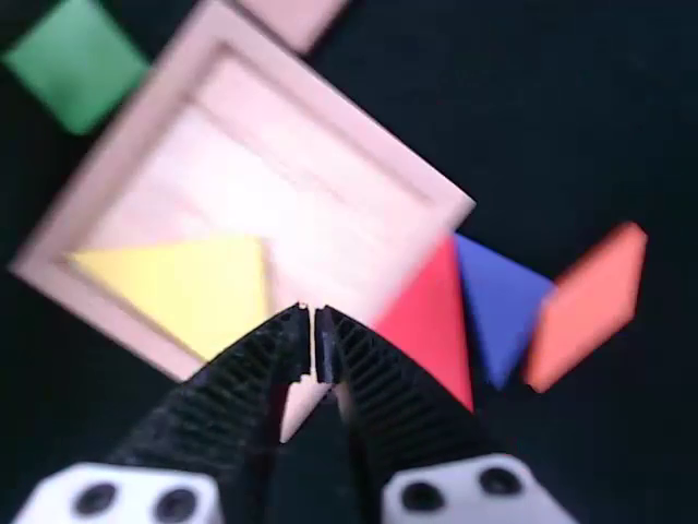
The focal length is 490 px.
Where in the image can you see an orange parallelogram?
(586,306)

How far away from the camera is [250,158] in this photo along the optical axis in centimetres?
18.9

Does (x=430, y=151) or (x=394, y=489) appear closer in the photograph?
(x=394, y=489)

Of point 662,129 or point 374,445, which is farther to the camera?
point 662,129

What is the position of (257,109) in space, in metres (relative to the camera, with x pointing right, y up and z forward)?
(-0.032, 0.054, 0.187)

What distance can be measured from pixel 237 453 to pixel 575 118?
0.594 ft

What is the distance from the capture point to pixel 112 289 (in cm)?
19.0

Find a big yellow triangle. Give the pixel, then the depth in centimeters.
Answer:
(185, 287), 19.3 centimeters

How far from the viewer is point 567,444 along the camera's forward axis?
0.700ft

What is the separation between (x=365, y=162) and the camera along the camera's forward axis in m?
0.192

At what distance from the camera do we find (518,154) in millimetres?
197

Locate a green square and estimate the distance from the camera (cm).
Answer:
(74, 61), 18.0 cm

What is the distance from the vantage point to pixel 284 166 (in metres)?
0.191

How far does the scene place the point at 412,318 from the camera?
20.1 cm

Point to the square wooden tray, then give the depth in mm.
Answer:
[436,197], 197 mm

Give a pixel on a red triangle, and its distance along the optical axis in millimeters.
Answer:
(432,317), 202 millimeters

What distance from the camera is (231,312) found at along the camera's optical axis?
0.641 ft

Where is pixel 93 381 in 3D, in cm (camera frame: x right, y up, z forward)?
(-9.8, -5.0, 19.5)

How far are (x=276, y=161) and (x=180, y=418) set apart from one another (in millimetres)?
119

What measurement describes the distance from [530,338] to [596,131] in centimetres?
8.8

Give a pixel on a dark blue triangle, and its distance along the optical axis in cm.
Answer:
(496,306), 20.2 cm

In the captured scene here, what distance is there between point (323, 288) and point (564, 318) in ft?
0.328
